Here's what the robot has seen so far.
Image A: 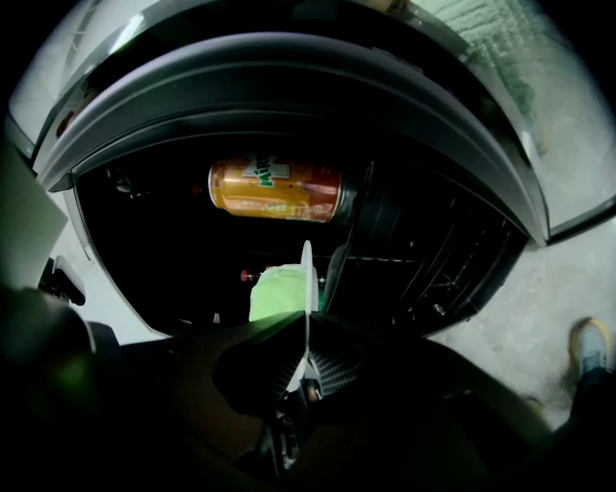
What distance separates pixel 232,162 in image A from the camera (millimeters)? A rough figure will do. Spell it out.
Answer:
ninety-five millimetres
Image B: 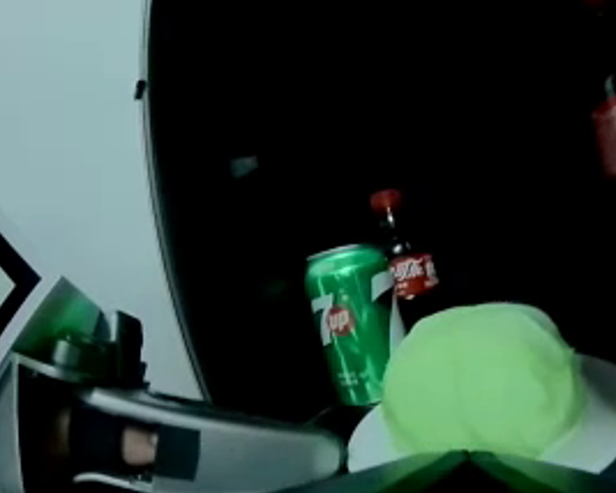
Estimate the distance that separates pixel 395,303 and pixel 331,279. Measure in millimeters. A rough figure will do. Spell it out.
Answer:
fifty millimetres
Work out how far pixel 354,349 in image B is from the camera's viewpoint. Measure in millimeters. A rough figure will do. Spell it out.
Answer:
two hundred thirty millimetres
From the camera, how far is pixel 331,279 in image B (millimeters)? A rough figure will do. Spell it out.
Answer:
two hundred forty-two millimetres
